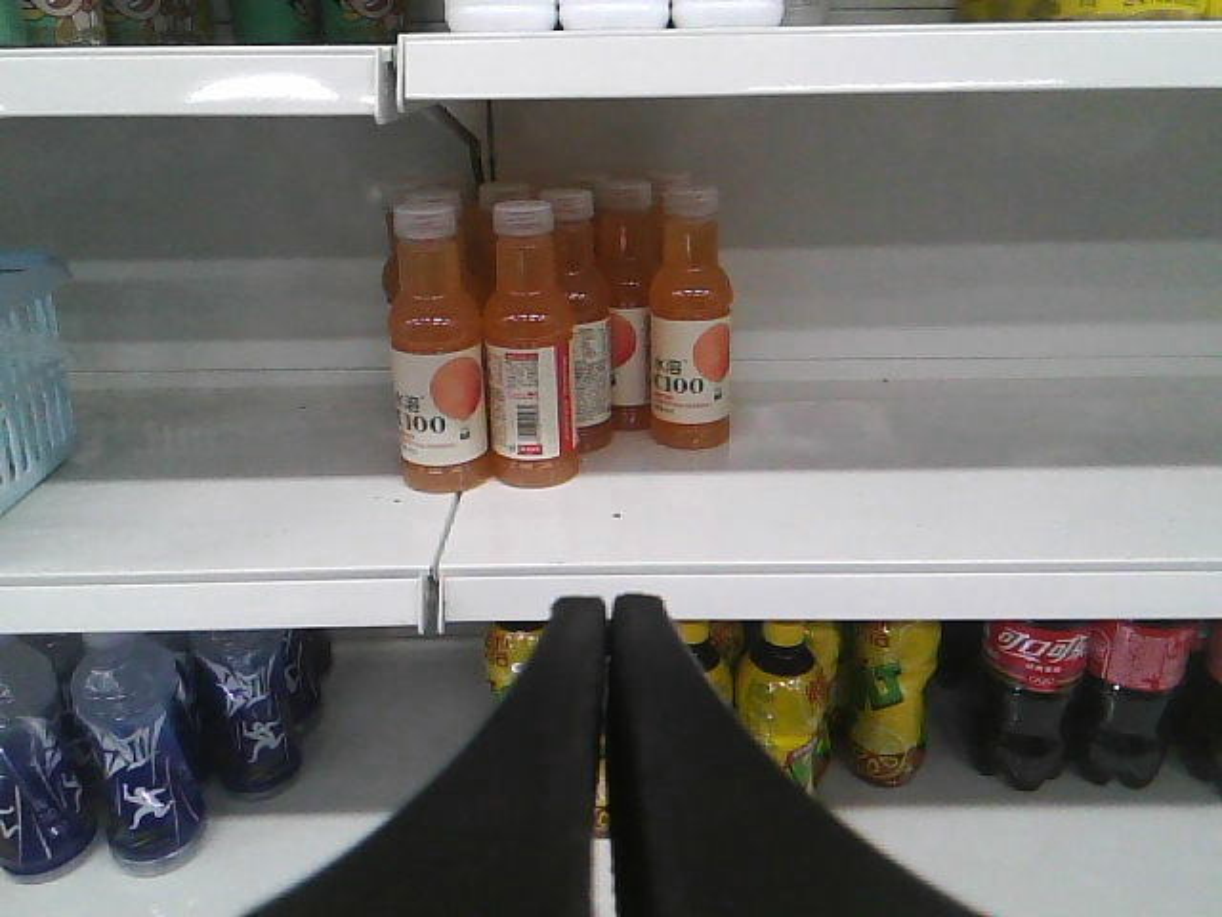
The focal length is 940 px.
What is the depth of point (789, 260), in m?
0.85
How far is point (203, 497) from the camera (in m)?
0.67
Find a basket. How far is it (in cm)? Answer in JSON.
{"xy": [35, 405], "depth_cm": 66.9}
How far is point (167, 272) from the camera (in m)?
0.85
